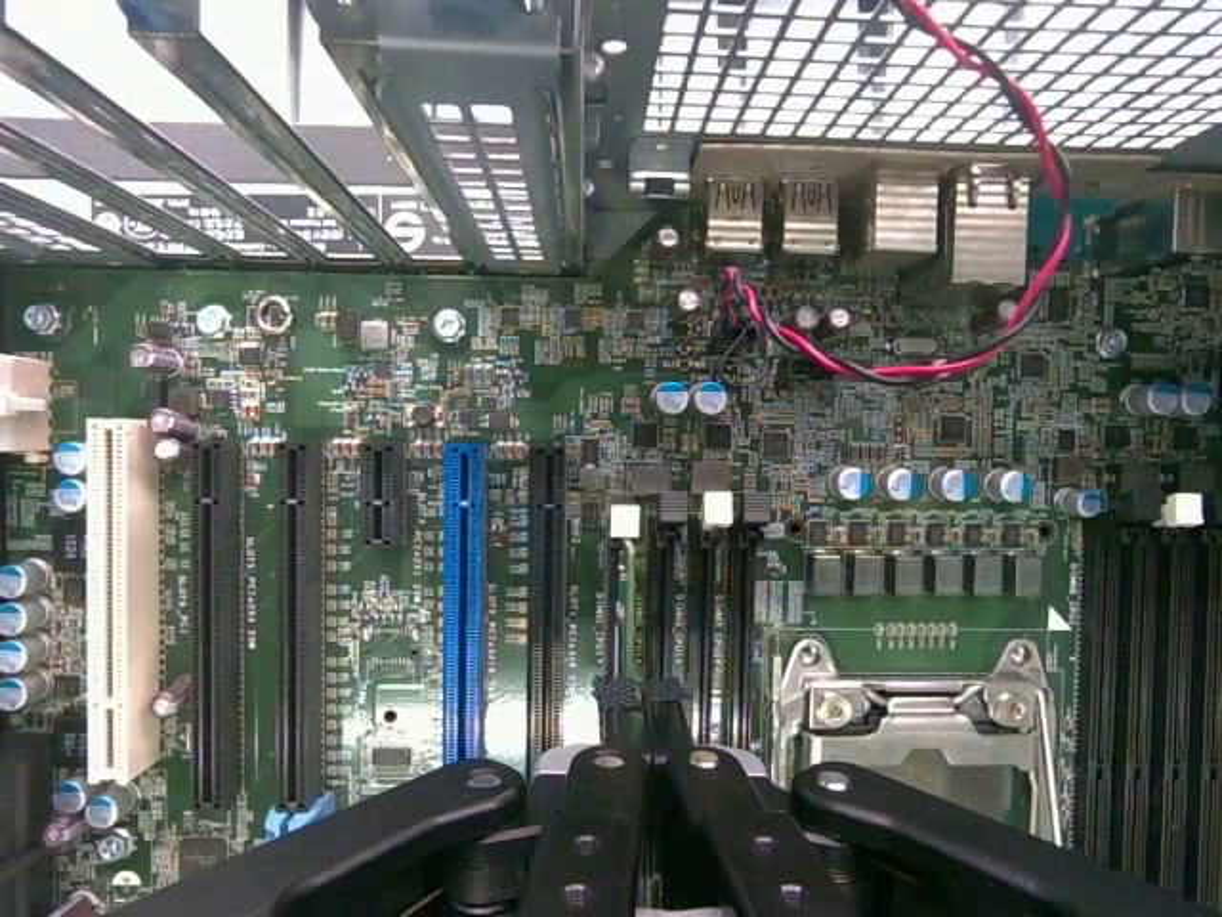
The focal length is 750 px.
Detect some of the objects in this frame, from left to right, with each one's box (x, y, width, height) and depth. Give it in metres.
- green motherboard: [4, 250, 1218, 656], 0.190 m
- silver capacitor: [42, 814, 46, 36], 0.177 m
- silver capacitor: [84, 783, 55, 48], 0.181 m
- white expansion slot: [86, 418, 74, 365], 0.173 m
- silver capacitor: [130, 342, 55, 34], 0.175 m
- silver capacitor: [147, 407, 53, 34], 0.175 m
- silver capacitor: [151, 674, 42, 44], 0.178 m
- black memory slot: [191, 439, 53, 369], 0.179 m
- black memory slot: [275, 443, 50, 367], 0.184 m
- black expansion slot: [359, 445, 48, 101], 0.180 m
- blue expansion slot: [443, 443, 44, 321], 0.183 m
- black memory slot: [527, 445, 40, 323], 0.190 m
- black memory slot: [722, 527, 38, 220], 0.191 m
- silver capacitor: [983, 470, 44, 34], 0.187 m
- black expansion slot: [1073, 522, 149, 385], 0.196 m
- silver capacitor: [1121, 382, 59, 34], 0.188 m

